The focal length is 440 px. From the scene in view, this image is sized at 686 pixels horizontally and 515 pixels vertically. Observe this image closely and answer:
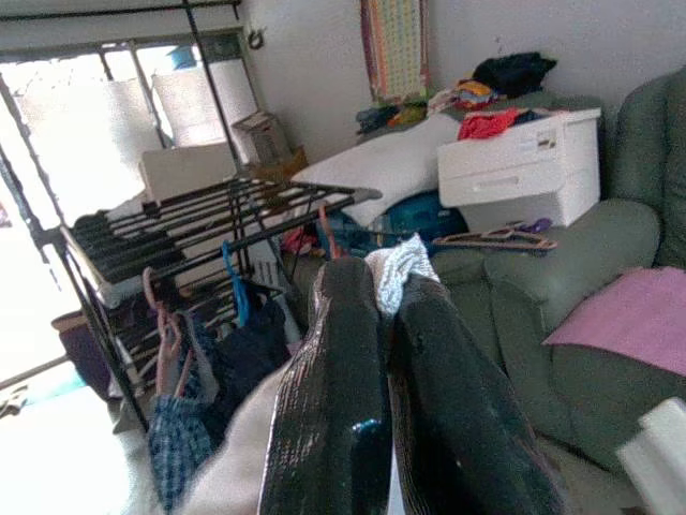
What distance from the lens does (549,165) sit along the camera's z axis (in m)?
1.112

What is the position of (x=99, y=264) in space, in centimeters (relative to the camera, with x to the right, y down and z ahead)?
(-45.7, 1.5, 79.0)

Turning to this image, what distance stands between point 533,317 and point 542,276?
10.1 cm

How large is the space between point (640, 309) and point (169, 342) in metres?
0.955

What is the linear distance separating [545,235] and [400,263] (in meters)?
1.150

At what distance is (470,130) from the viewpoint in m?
1.262

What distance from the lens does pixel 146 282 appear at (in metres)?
0.715

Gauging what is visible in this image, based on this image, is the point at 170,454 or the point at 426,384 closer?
the point at 426,384

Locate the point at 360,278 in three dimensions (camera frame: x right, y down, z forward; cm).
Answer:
(0.2, 0.4, 8.3)

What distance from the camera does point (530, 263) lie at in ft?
3.349

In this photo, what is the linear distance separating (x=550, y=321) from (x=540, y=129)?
0.491 m

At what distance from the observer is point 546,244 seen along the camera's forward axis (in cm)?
102.4

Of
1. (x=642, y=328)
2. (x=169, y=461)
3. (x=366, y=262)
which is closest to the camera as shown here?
(x=366, y=262)

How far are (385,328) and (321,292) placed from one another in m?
0.014

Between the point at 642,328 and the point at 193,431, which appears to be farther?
the point at 642,328

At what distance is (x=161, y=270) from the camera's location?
0.735 metres

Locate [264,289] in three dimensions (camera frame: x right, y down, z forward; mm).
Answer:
(-167, 65, 863)

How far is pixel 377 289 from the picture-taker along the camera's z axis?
0.082 m

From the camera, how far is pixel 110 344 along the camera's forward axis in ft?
3.635

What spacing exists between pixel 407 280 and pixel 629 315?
1.014 meters

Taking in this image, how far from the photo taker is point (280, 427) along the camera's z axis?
0.206 ft

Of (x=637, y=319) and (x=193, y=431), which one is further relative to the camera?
(x=637, y=319)

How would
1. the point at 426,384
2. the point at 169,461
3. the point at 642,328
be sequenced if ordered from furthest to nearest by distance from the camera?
the point at 642,328, the point at 169,461, the point at 426,384
